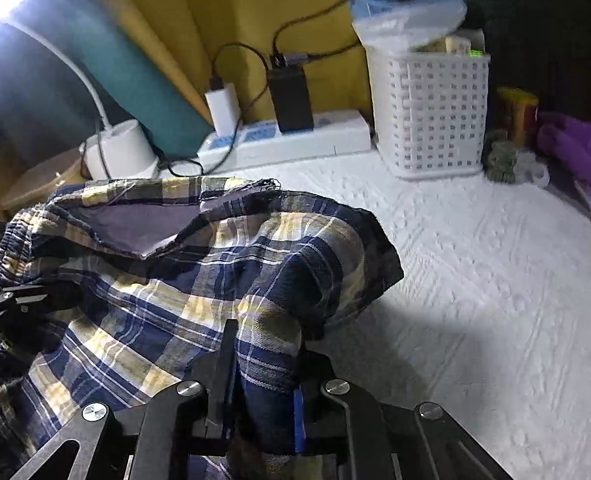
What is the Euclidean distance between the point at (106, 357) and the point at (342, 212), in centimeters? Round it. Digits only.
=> 13
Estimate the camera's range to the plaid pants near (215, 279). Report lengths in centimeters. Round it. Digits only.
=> 14
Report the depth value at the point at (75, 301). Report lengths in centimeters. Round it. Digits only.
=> 14
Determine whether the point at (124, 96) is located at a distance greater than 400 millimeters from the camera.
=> no
